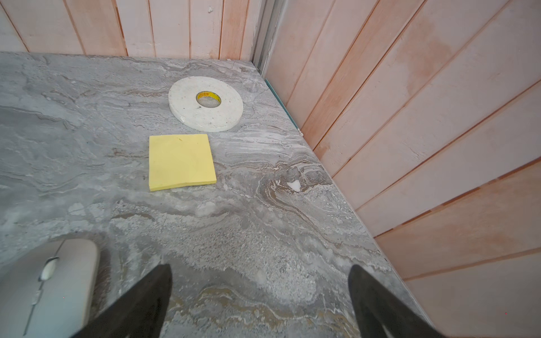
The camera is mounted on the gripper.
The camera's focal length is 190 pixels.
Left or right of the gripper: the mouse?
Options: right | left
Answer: left
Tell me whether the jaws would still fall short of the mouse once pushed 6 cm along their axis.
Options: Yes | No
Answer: No
